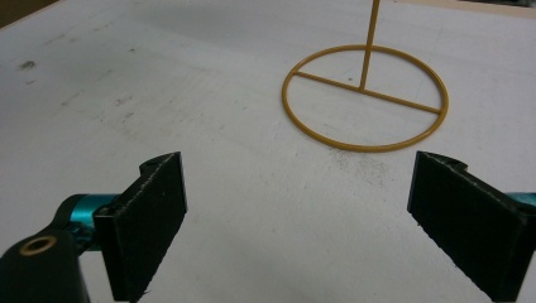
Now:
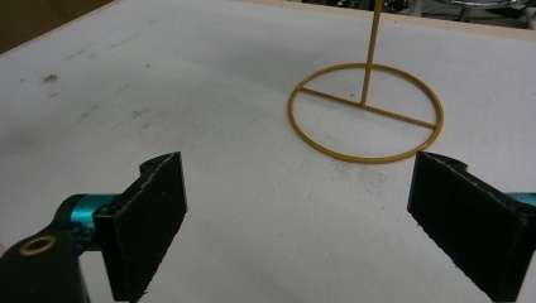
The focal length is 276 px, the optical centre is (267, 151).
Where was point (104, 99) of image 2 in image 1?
[85, 86]
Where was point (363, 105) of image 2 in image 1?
[362, 89]
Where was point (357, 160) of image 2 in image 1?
[356, 149]
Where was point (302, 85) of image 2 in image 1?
[297, 68]
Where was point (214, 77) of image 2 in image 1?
[203, 62]
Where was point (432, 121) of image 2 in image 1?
[437, 106]
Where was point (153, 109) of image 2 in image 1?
[138, 96]
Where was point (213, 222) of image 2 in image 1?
[201, 218]
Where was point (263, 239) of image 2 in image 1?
[256, 235]
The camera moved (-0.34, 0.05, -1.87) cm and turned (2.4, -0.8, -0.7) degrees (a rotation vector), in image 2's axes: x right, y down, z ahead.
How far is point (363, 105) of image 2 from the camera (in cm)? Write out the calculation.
In image 1: (362, 89)
Lens distortion: small
Without the rotation = (362, 89) rotated by (-2.4, 0.8, 0.7) degrees = (366, 102)
Parallax in x = 366 - 363 = 3 px, too small to triangulate
Depth by eye: about 29.2 cm
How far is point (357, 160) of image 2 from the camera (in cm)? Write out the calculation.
In image 1: (356, 149)
Lens distortion: small
Without the rotation = (356, 149) rotated by (-2.4, 0.8, 0.7) degrees = (360, 162)
Parallax in x = 360 - 357 = 3 px, too small to triangulate
Depth by eye: about 24.7 cm
